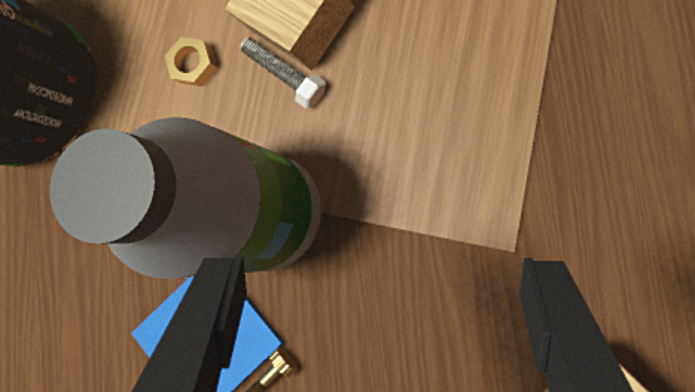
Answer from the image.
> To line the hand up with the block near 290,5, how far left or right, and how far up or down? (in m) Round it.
left by 0.04 / up by 0.00
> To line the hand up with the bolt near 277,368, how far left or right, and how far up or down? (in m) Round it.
left by 0.04 / down by 0.13
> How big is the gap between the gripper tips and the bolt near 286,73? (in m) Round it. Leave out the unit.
0.17
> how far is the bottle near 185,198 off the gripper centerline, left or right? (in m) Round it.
left by 0.06
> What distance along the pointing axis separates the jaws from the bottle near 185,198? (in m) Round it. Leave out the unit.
0.05
